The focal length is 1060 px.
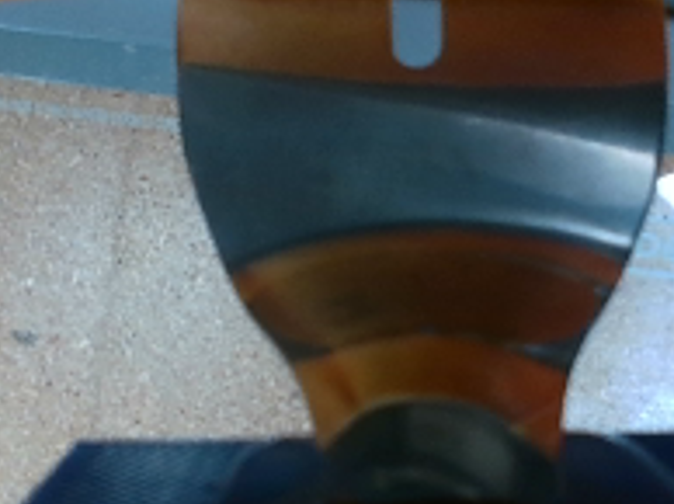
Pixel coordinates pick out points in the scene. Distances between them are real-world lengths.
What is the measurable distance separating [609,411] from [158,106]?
12.9 centimetres

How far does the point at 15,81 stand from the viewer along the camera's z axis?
20.3cm

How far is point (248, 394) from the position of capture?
10.36 inches

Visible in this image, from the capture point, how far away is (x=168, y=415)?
267 millimetres

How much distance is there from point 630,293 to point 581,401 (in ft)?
0.092

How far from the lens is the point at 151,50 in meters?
0.194

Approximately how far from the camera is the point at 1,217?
272 mm

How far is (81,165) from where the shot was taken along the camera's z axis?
0.268 m

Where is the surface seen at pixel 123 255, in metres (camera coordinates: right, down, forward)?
(-0.055, 0.000, 0.267)

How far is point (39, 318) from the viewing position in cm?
27.1

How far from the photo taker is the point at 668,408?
0.246 metres

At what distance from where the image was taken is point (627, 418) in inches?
9.76

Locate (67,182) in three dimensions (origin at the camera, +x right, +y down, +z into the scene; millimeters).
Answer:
(-69, -19, 269)

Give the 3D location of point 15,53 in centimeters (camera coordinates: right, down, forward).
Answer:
(-6.1, -3.8, 20.0)
